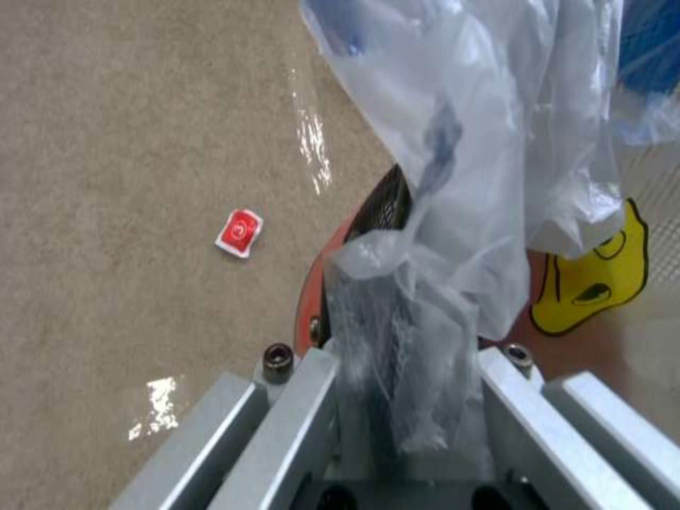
For my depth test, please say which of the spot at (70, 476) and the spot at (139, 201) is the farther object.
A: the spot at (139, 201)
B: the spot at (70, 476)
A
At what distance from the camera does the spot at (86, 213) appear?
A: 20.7cm
B: 9.9cm
C: 42.9cm
D: 89.2cm
C
As seen in the photo, which lies farther from the camera: the spot at (144, 207) or the spot at (50, 397)?
A: the spot at (50, 397)
B: the spot at (144, 207)
B
